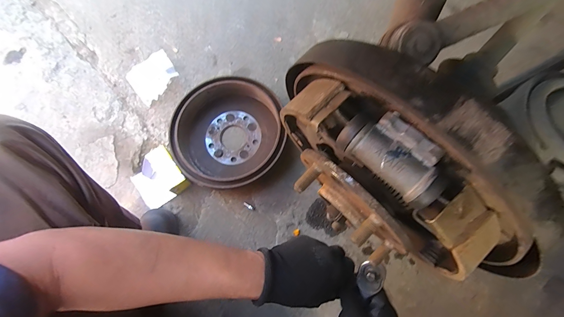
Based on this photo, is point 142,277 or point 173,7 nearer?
point 142,277

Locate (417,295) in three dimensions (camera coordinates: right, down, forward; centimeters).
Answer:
(28.6, 28.9, 58.1)

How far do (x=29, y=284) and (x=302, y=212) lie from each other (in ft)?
1.583

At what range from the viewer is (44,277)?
0.731 feet

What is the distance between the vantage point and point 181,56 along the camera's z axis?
756 millimetres

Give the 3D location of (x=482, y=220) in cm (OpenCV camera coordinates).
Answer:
(13.8, 4.2, 18.8)

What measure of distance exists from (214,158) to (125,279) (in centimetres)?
42.3

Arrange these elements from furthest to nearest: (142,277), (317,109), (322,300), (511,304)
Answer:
(511,304)
(322,300)
(142,277)
(317,109)

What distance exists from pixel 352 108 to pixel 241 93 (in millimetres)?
478

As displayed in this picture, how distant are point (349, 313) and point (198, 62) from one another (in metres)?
0.685

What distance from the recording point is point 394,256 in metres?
0.597

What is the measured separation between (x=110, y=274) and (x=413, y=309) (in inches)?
22.76

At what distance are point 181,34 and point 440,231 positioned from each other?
2.686 ft

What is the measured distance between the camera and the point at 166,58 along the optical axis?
2.397 ft

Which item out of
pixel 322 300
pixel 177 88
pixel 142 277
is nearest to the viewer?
pixel 142 277

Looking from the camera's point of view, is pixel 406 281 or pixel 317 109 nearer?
pixel 317 109

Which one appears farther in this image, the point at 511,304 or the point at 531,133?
the point at 511,304

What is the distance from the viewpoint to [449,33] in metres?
0.220

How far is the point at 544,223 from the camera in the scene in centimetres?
16.0

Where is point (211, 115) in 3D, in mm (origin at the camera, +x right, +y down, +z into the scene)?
(-177, -108, 685)

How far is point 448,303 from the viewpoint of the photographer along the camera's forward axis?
1.879 ft

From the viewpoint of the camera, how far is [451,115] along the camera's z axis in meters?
0.150

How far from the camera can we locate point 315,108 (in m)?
0.211
